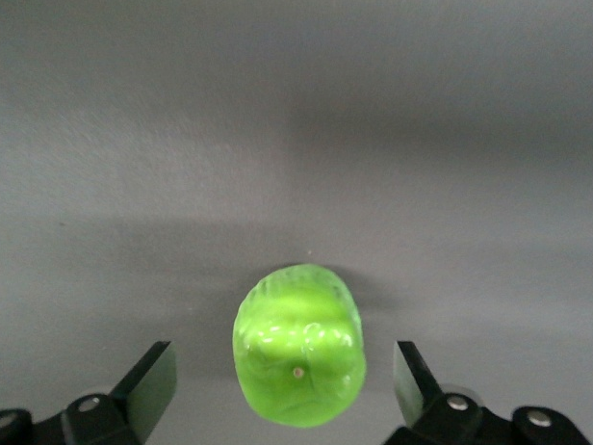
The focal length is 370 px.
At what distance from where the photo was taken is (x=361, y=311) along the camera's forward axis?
0.725ft

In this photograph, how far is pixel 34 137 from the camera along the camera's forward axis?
8.56 inches

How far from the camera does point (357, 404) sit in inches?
8.91

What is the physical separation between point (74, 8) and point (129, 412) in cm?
21.7

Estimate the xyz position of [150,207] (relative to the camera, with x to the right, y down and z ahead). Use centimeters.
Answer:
(-8.5, -0.9, 21.9)

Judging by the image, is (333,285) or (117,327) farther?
(117,327)

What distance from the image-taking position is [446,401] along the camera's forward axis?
0.103 meters

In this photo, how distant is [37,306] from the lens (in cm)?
22.7

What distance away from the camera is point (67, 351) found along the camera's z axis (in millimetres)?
229

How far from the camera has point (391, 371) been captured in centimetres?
22.4

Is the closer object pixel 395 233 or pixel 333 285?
pixel 333 285

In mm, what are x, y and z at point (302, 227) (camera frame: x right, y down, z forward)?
(4, 3, 218)

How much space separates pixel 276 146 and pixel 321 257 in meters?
0.069

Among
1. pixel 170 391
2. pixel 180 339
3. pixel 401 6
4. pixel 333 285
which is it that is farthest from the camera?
pixel 180 339

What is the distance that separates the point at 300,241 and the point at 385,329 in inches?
2.90

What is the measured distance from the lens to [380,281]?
0.719 feet

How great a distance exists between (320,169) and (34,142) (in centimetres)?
16.8
